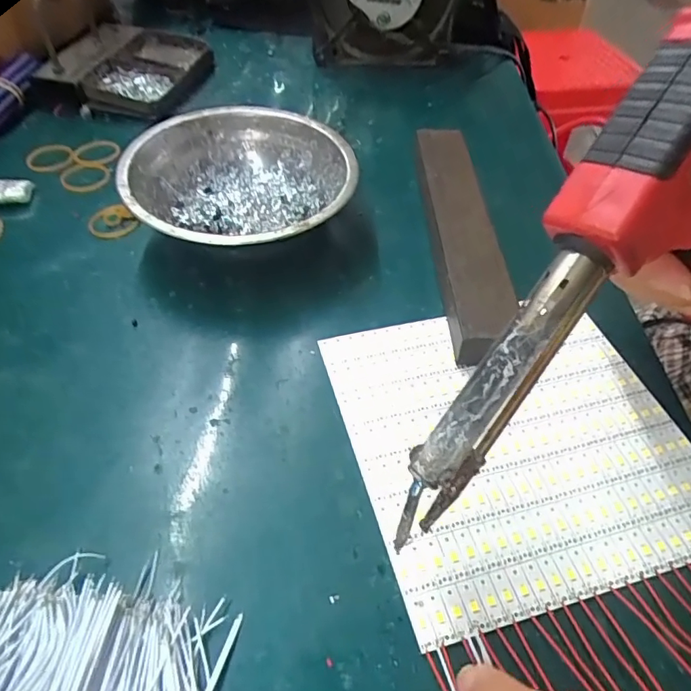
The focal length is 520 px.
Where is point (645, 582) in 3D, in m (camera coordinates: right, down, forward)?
(0.109, 0.086, 0.189)

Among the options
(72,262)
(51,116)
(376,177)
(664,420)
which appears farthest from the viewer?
(51,116)

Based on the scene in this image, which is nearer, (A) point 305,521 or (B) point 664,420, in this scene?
(A) point 305,521

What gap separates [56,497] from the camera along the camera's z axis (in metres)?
0.203

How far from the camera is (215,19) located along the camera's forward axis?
50.0cm

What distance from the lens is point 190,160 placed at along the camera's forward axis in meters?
0.321

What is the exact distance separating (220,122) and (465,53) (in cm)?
25.7

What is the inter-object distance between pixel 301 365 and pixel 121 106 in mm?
271

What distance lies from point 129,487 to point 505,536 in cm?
14.9

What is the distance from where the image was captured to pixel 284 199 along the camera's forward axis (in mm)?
314

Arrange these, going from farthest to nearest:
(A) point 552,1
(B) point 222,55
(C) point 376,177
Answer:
(A) point 552,1 → (B) point 222,55 → (C) point 376,177

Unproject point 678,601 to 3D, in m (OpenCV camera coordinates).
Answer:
(0.119, 0.091, 0.185)

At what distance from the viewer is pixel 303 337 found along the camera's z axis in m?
0.256

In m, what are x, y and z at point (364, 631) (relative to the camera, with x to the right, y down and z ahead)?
(0.006, 0.098, 0.177)

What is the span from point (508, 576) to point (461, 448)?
65 mm

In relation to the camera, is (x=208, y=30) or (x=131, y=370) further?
(x=208, y=30)

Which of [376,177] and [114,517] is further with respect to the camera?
[376,177]

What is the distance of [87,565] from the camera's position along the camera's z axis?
0.186 m

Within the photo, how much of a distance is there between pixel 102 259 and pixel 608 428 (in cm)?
27.4

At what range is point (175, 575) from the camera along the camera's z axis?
0.187 meters

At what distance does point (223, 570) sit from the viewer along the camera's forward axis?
0.188 metres

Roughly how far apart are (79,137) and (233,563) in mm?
341

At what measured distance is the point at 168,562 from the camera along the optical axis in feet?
0.622
